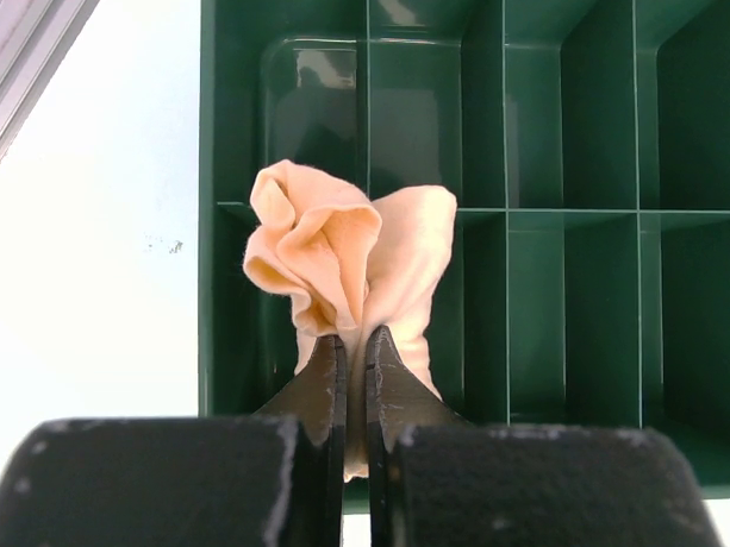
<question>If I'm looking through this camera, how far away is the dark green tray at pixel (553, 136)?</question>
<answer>Roughly 0.269 metres.</answer>
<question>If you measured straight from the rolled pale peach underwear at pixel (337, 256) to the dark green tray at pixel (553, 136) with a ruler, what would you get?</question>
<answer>Roughly 0.195 metres.</answer>
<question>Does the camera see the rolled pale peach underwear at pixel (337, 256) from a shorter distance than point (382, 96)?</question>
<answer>Yes.</answer>
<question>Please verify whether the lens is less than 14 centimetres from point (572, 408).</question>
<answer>No.</answer>
